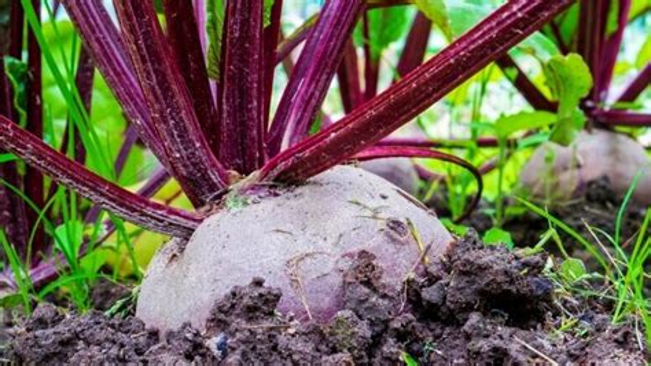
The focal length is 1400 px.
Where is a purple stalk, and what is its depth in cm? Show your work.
Position in the image: (56, 262)
Edges: (14, 286), (168, 175)
Apparent size = √((168 − 14)² + (286 − 175)²) = 190 px
Actual size ≈ 7.9 cm
Distance = focal length × actual size ÷ apparent size = 1400 × 7.9 ÷ 190 = 58.2 cm
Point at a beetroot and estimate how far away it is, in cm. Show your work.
Position in the image: (293, 246)
Edges: (142, 288), (430, 211)
Apparent size = √((430 − 142)² + (288 − 211)²) = 298 px
Actual size ≈ 9.7 cm
Distance = focal length × actual size ÷ apparent size = 1400 × 9.7 ÷ 298 = 45.6 cm
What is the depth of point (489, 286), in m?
0.438
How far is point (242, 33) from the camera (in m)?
0.459
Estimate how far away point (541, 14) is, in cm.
41.4
